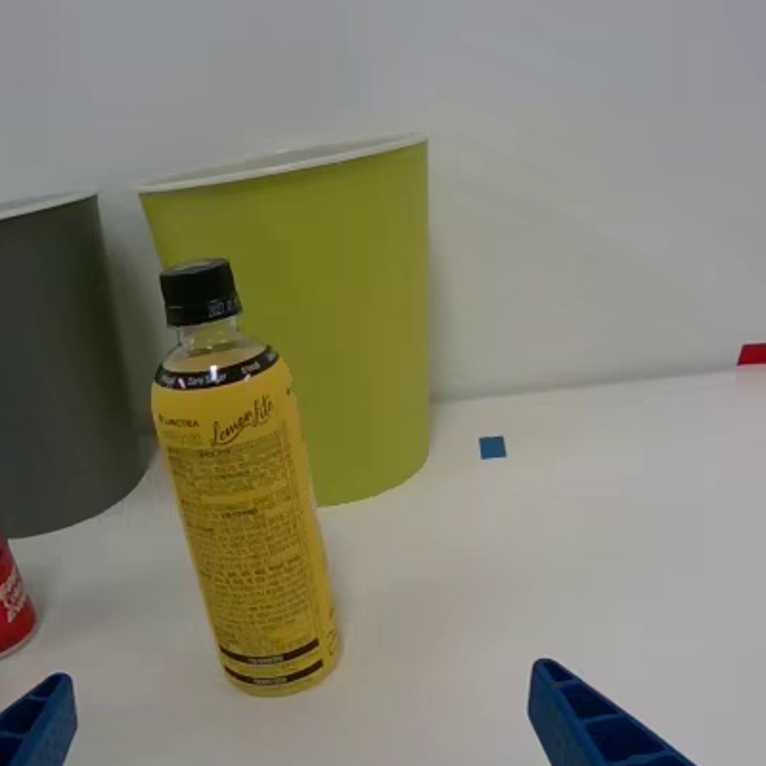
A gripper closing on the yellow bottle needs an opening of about two inches.
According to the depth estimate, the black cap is twelve inches from the camera.
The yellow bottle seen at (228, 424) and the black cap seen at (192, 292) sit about two inches from each other.
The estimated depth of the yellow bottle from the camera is twelve inches.
